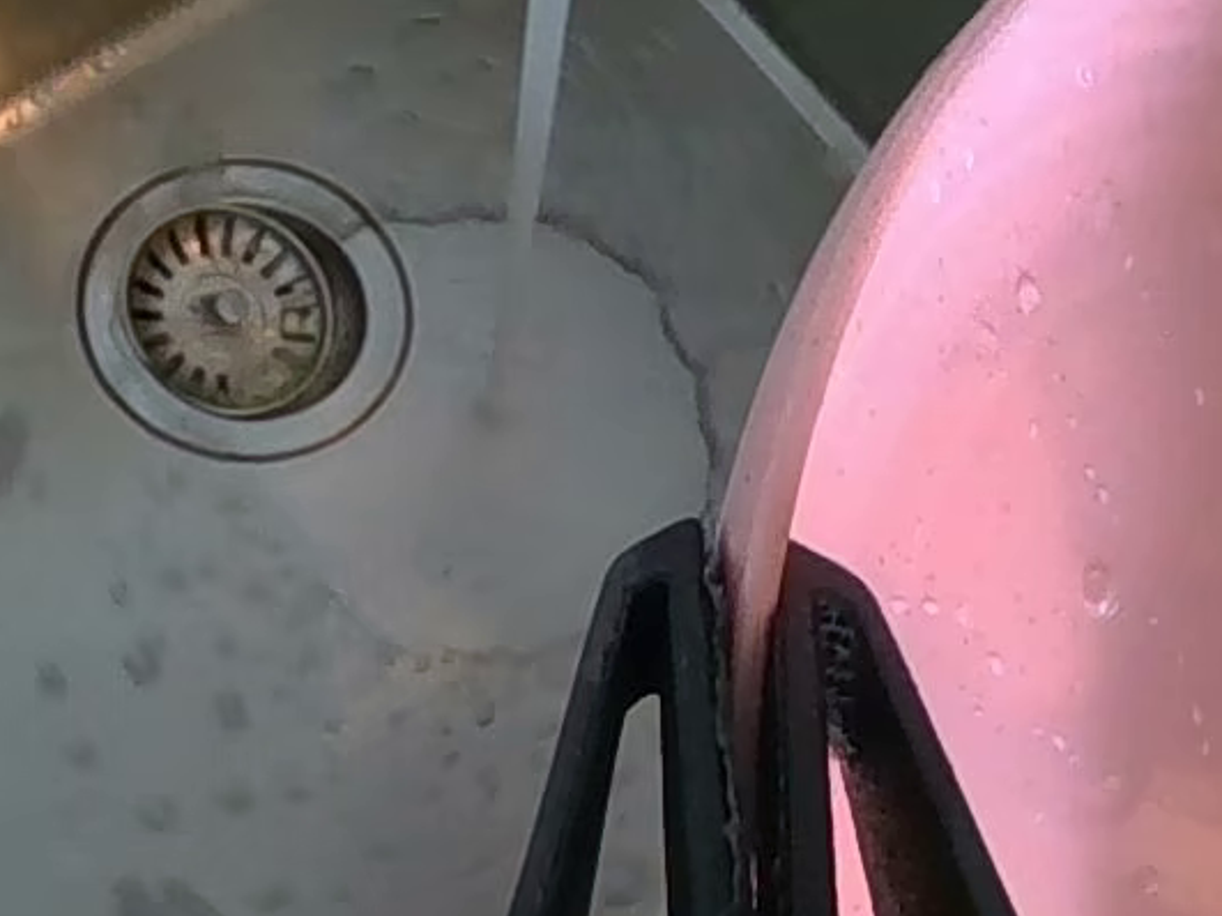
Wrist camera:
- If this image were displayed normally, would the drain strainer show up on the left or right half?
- Left
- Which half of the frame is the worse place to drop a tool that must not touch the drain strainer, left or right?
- Left
